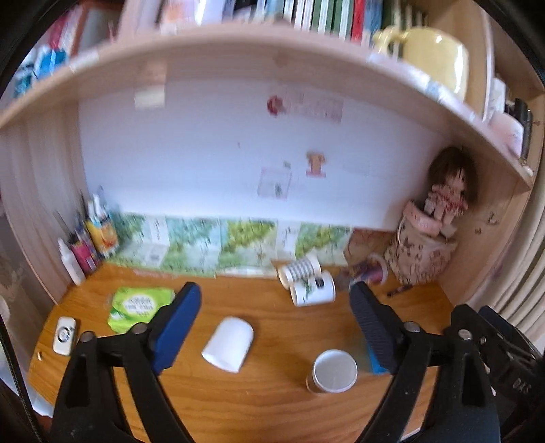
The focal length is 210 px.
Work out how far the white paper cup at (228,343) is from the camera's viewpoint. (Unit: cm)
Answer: 30.4 cm.
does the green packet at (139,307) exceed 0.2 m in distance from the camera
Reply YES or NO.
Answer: YES.
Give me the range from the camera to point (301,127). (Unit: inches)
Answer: 16.4 in.
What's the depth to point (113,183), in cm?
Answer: 43.8 cm.
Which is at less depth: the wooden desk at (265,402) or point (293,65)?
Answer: The wooden desk at (265,402).
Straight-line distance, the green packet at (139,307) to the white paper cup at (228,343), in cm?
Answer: 17.6 cm.
